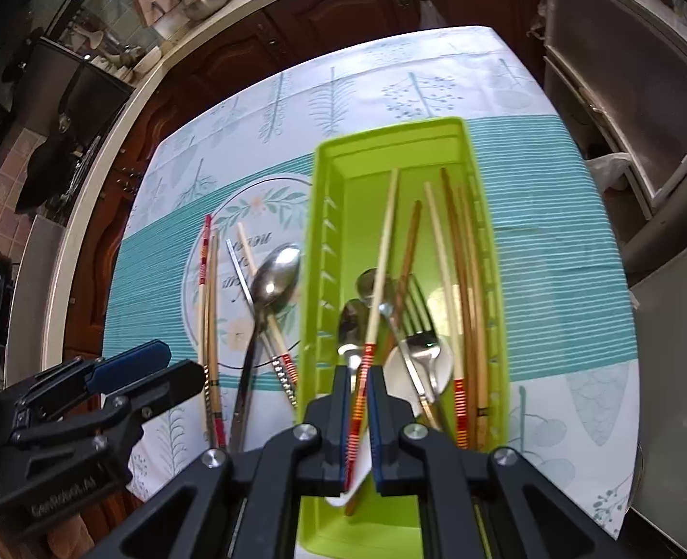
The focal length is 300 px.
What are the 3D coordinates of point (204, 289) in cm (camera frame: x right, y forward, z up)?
(-14.8, 28.7, -0.9)

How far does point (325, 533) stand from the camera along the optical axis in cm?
14.5

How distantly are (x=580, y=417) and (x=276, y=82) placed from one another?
21.51 inches

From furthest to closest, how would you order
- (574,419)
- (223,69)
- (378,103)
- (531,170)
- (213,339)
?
(223,69) → (378,103) → (213,339) → (531,170) → (574,419)

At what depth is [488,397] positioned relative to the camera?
15.6 centimetres

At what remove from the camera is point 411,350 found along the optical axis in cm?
18.0

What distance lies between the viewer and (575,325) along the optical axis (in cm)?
15.2

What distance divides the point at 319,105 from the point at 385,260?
24.4 cm

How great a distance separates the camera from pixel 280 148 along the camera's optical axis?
1.038ft

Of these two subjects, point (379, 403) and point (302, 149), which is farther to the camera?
point (302, 149)

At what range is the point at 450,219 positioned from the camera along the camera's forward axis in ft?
0.675

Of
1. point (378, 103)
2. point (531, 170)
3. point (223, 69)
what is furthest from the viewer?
point (223, 69)

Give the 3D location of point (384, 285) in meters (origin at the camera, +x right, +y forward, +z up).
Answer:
(0.027, 0.192, -0.004)

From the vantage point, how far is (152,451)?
262 mm

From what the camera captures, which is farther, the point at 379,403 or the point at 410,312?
the point at 410,312

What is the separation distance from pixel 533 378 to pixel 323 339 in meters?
0.143

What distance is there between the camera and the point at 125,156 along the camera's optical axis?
1.728 ft

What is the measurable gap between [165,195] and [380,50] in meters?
0.395

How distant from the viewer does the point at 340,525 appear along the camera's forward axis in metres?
0.156

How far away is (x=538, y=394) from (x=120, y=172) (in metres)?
0.825

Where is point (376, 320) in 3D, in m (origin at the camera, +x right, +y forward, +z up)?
(0.021, 0.182, -0.026)

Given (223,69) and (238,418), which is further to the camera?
(223,69)

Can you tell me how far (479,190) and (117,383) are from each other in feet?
0.814
